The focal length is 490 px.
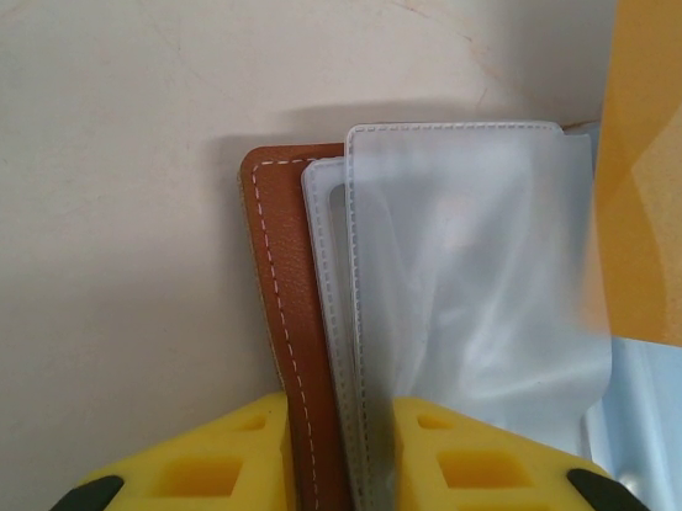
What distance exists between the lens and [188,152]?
0.097 metres

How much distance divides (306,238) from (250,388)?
0.033m

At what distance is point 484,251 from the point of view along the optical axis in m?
0.098

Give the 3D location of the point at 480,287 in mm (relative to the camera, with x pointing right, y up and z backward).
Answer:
(28, -6, -98)

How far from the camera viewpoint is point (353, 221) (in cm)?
9.1

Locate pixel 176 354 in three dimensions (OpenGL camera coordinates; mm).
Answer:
(-32, -19, -94)

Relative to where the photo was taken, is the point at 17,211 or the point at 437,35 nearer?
the point at 17,211

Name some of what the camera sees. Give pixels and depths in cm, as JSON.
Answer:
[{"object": "sleeves", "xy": [459, 269], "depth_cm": 9.7}, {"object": "card", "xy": [670, 156], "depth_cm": 8.8}, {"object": "leather cover", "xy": [286, 305], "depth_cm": 8.9}]

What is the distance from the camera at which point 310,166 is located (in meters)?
0.089

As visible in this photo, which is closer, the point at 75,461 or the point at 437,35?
the point at 75,461

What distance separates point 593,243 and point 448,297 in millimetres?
37

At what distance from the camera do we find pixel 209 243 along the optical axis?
0.097 metres

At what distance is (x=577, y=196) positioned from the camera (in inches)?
4.12

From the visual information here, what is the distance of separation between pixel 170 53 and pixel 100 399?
0.069 metres

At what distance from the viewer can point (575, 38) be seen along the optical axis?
0.434 ft

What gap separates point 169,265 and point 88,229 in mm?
16

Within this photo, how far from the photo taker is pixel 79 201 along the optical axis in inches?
3.55
